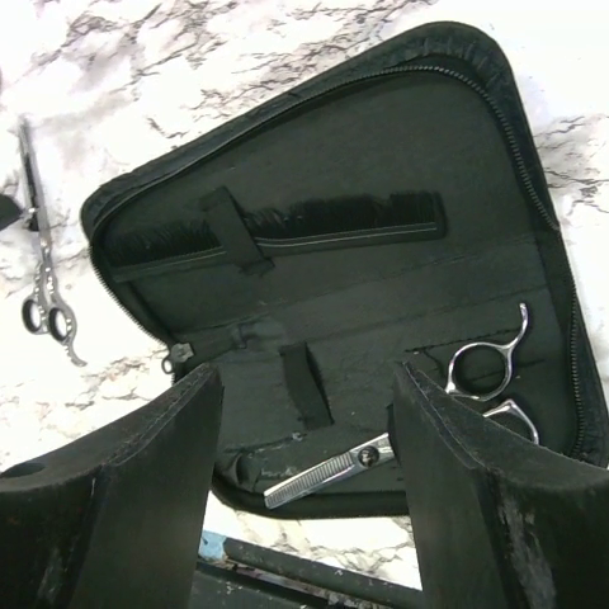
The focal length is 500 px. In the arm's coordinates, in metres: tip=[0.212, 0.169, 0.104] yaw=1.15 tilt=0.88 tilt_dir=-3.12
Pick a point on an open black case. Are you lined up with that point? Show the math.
Open black case: at (334, 293)
Where the gripper would land, going straight down: (398, 332)
Offset right in the picture ~ -0.031 m
Offset up in the picture ~ 0.017 m
Picture right, in the arm's axes = (cos(yaw), sin(yaw)) = (cos(1.15), sin(1.15)) = (0.408, 0.913)
Picture up, in the arm's axes = (-sin(yaw), cos(yaw)) = (-0.913, 0.408)
Move = offset right * picture right + offset up * picture up = -0.031 * (0.408, 0.913) + 0.017 * (-0.913, 0.408) = (-0.028, -0.021) m
Target = tip + move = (0.212, 0.169) + (-0.028, -0.021) = (0.184, 0.148) m
Length of the move = sqrt((-0.028)**2 + (-0.021)**2) = 0.035 m
Lined up (within 0.02 m)? 0.035 >= 0.02, so no
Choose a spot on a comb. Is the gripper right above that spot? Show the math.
Comb: at (334, 225)
Where the gripper would land, going straight down: (398, 332)
Offset right in the picture ~ -0.025 m
Offset up in the picture ~ 0.048 m
Picture right, in the arm's axes = (cos(yaw), sin(yaw)) = (cos(1.15), sin(1.15)) = (0.408, 0.913)
Picture up, in the arm's axes = (-sin(yaw), cos(yaw)) = (-0.913, 0.408)
Move = offset right * picture right + offset up * picture up = -0.025 * (0.408, 0.913) + 0.048 * (-0.913, 0.408) = (-0.054, -0.003) m
Target = tip + move = (0.212, 0.169) + (-0.054, -0.003) = (0.158, 0.166) m
Length of the move = sqrt((-0.054)**2 + (-0.003)**2) = 0.054 m
Lined up (within 0.02 m)? 0.054 >= 0.02, so no
